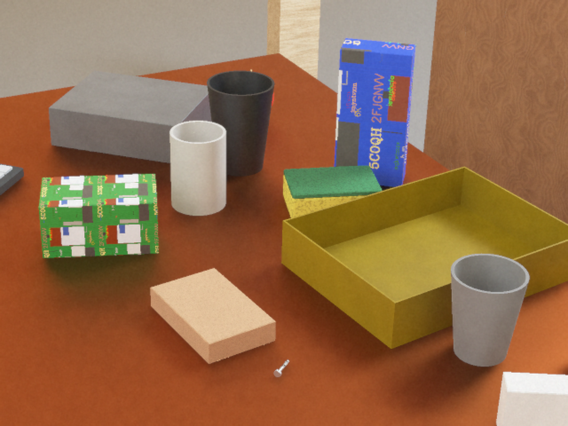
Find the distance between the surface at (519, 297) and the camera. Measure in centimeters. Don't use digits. One hundred eight centimetres.
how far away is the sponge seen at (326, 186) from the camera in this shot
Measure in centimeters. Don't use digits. One hundred thirty-six centimetres.
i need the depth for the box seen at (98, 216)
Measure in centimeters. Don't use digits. One hundred twenty-five centimetres.
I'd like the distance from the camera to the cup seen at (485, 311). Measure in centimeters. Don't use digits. One hundred seven centimetres.
